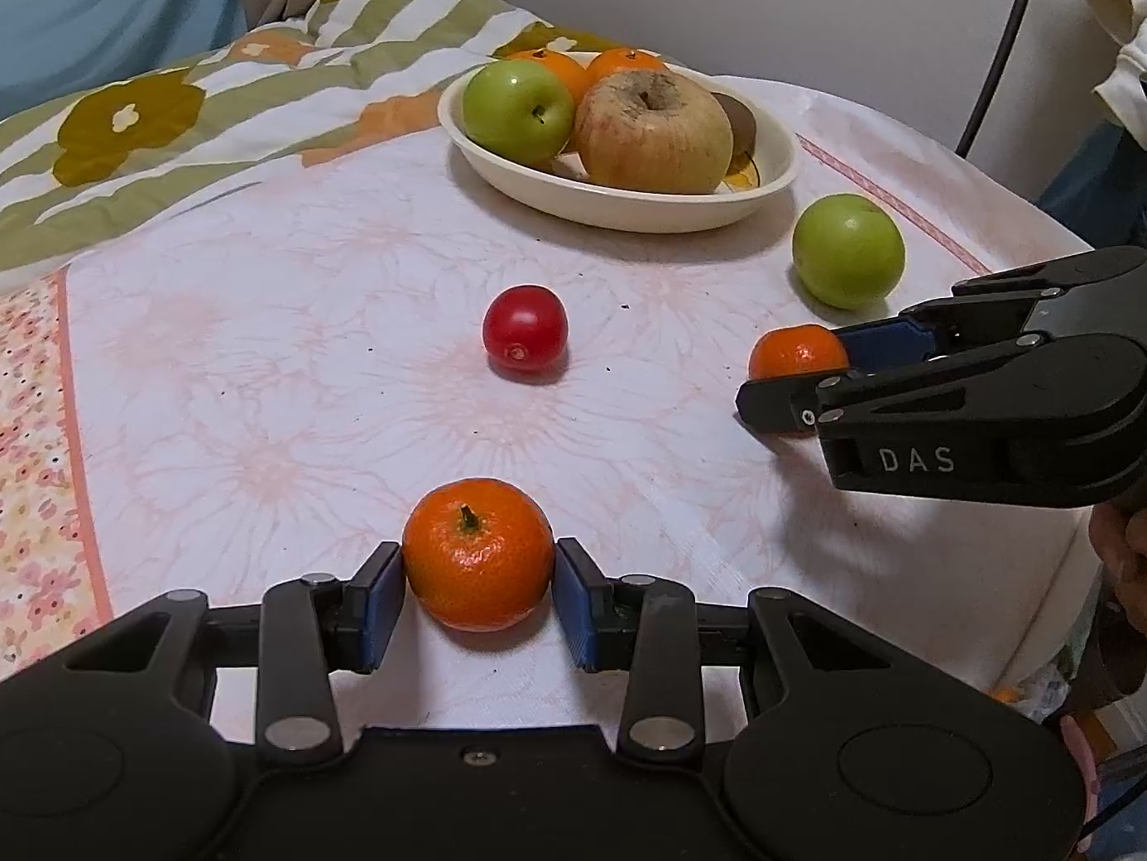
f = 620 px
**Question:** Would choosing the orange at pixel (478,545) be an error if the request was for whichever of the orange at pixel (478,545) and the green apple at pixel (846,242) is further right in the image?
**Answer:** yes

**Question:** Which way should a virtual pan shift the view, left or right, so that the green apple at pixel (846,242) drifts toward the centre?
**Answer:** right

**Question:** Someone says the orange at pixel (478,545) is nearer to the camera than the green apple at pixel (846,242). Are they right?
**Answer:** yes

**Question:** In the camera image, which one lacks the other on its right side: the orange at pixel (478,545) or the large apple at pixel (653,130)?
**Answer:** the large apple

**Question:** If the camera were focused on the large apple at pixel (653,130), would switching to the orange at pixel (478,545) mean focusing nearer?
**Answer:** yes

